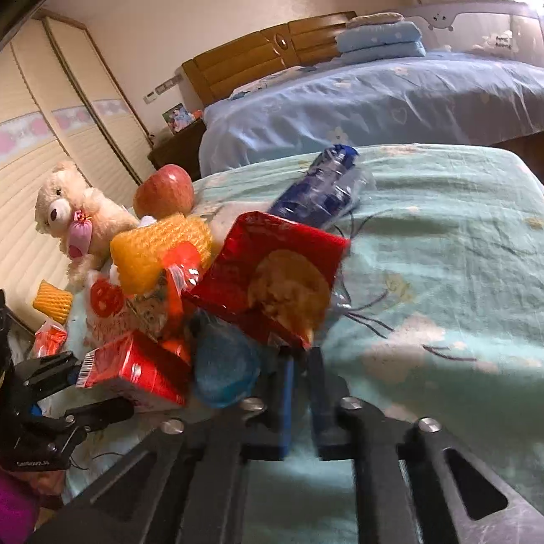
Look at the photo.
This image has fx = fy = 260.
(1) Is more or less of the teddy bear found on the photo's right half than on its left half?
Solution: less
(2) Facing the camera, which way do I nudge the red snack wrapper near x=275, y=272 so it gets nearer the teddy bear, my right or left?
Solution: right
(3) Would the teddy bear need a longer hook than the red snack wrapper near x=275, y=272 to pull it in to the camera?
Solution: yes
